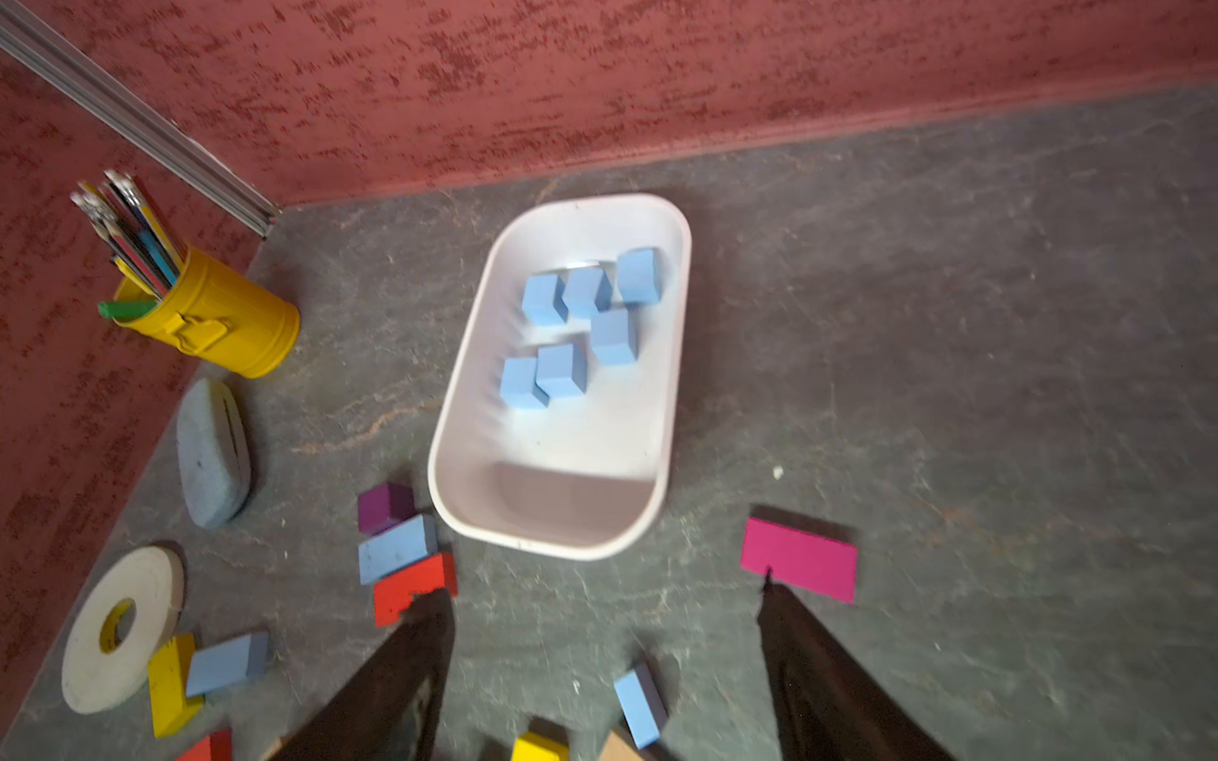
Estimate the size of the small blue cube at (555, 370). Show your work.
Actual span ≈ 3.8 cm
Edge pixels: (536, 370), (586, 370)
Apparent span = 586 - 536 = 50 px
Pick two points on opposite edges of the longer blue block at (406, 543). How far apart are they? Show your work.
Actual span ≈ 6.5 cm
Edge pixels: (360, 567), (434, 530)
Apparent span = √((434 - 360)² + (567 - 530)²) = 83 px
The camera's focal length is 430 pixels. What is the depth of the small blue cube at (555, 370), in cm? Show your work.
Depth = focal length · actual span / apparent span = 430 · 3.8 / 50 = 32.7 cm
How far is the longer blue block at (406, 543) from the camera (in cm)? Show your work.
Depth = focal length · actual span / apparent span = 430 · 6.5 / 83 = 33.7 cm
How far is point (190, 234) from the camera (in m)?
0.577
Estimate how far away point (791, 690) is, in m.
0.083
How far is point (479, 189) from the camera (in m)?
0.491
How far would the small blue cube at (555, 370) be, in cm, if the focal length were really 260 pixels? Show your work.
Depth = focal length · actual span / apparent span = 260 · 3.8 / 50 = 19.8 cm
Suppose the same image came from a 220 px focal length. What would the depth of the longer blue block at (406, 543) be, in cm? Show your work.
Depth = focal length · actual span / apparent span = 220 · 6.5 / 83 = 17.2 cm
